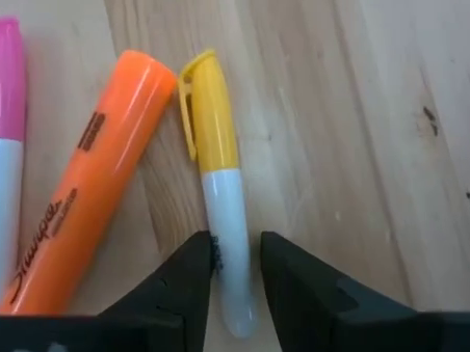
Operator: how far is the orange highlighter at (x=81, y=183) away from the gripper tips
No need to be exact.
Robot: Distance is 5 centimetres.
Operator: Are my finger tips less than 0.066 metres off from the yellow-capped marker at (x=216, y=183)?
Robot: yes
